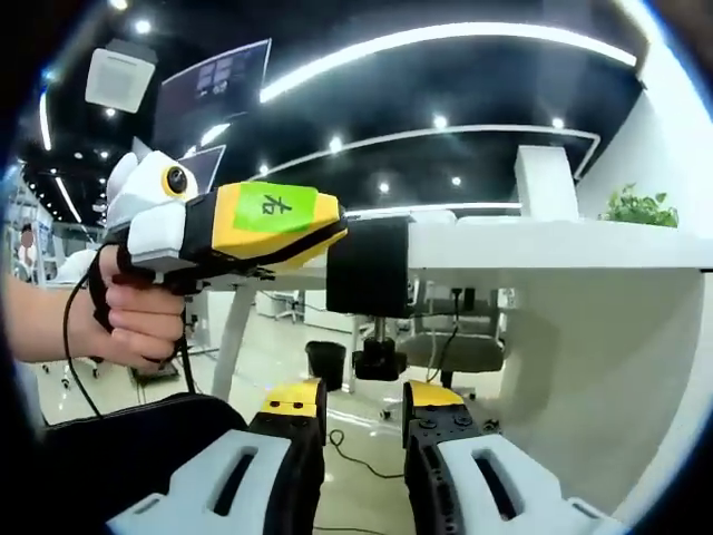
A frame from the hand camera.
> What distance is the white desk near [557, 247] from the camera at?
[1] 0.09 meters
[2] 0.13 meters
1
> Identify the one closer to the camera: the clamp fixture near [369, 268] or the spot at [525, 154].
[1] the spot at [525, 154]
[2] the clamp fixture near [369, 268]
2
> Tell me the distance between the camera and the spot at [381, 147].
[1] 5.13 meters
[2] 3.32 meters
2
